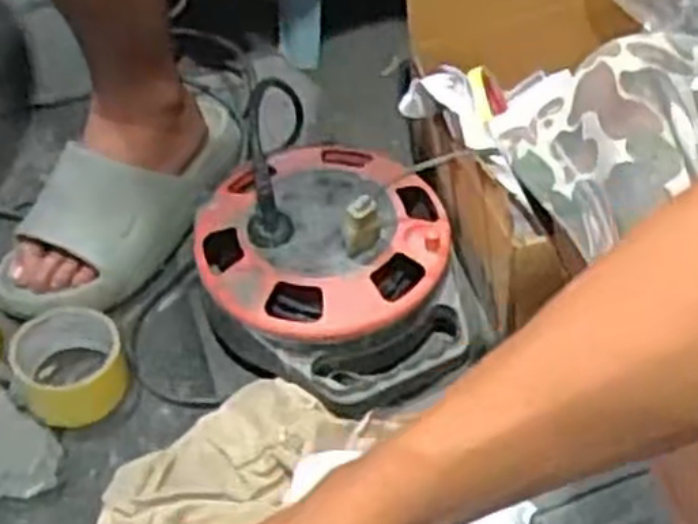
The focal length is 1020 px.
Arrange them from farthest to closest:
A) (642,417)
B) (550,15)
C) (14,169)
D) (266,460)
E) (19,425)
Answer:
1. (14,169)
2. (550,15)
3. (19,425)
4. (266,460)
5. (642,417)

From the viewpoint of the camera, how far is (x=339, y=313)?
77.6 cm

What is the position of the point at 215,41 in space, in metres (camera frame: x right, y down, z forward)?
(-0.137, -0.227, 1.066)

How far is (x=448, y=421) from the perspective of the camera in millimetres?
378

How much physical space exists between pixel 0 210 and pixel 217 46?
27.0 cm

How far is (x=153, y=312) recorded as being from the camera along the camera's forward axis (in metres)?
0.90

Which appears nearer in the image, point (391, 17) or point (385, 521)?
point (385, 521)

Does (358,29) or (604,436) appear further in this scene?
(358,29)

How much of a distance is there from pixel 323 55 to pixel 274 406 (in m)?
0.49

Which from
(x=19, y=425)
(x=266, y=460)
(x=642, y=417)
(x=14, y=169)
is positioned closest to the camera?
(x=642, y=417)

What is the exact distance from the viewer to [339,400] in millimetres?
764

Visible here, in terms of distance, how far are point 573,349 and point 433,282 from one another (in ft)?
1.43

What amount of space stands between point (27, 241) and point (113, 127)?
0.12m

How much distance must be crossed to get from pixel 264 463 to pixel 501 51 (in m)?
0.44

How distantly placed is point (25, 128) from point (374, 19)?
0.38 meters

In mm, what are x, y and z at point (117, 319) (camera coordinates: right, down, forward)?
(-197, 49, 887)

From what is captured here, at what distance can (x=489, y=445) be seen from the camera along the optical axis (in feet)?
1.22

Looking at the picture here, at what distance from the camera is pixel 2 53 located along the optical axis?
1.20 m

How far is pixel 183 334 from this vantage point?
885mm

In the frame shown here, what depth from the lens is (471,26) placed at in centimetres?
90.5

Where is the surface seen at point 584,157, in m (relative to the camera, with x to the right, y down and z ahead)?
(0.110, -0.049, 0.470)

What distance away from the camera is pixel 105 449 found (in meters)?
0.82
